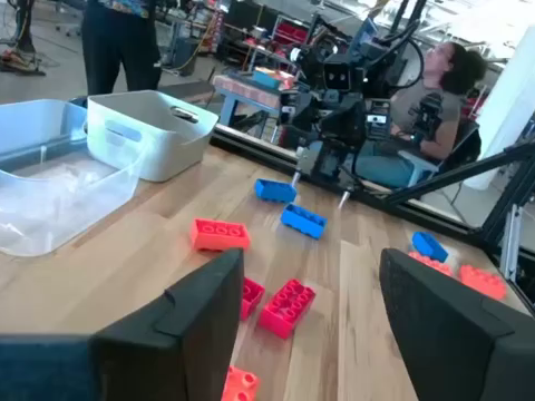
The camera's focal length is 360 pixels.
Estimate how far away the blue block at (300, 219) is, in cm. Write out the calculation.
Real span ≈ 6.2 cm
Edges: (284, 212), (322, 229)
Apparent span = √((322 - 284)² + (229 - 212)²) = 42 px
Depth = focal length × real span / apparent span = 360 × 6.2 / 42 = 53.1 cm
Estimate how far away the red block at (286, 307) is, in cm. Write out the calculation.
Real span ≈ 3.3 cm
Edges: (272, 297), (301, 318)
Apparent span = √((301 - 272)² + (318 - 297)²) = 36 px
Depth = focal length × real span / apparent span = 360 × 3.3 / 36 = 33.0 cm
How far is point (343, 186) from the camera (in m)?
0.73
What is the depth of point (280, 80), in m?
2.05
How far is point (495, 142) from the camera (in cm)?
402.9
